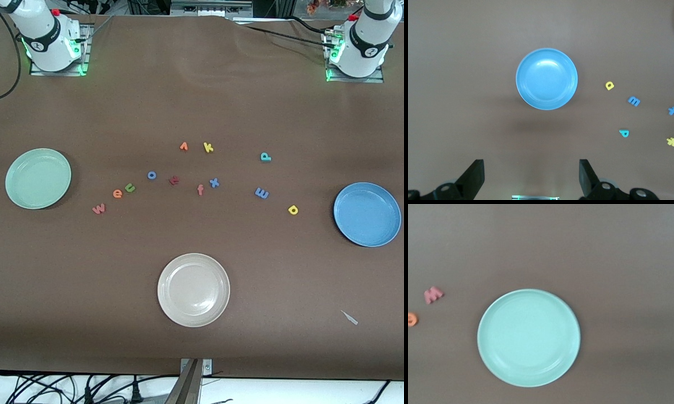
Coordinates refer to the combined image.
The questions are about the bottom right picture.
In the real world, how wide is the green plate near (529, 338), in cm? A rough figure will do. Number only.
20
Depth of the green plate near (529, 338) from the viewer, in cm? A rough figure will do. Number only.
56
